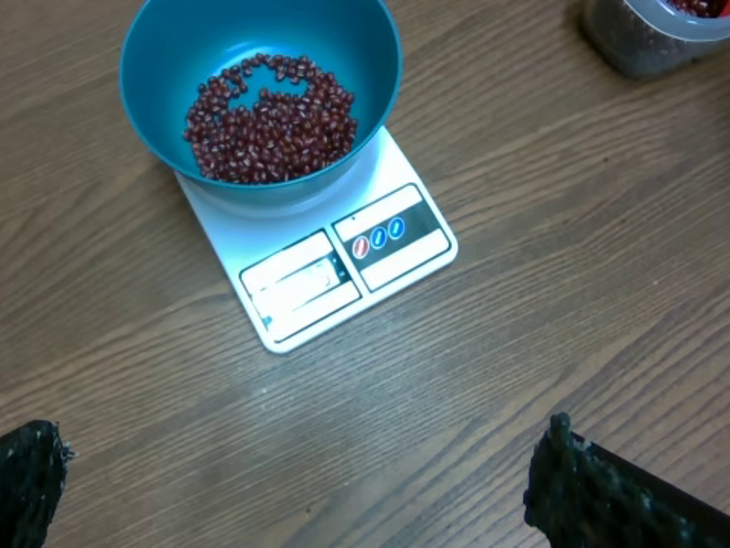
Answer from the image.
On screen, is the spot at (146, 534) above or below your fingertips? below
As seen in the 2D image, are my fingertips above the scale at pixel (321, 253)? no
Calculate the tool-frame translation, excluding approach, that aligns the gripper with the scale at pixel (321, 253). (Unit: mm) 12 mm right / 66 mm down
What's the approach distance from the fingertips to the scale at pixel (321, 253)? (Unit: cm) 24.5 cm
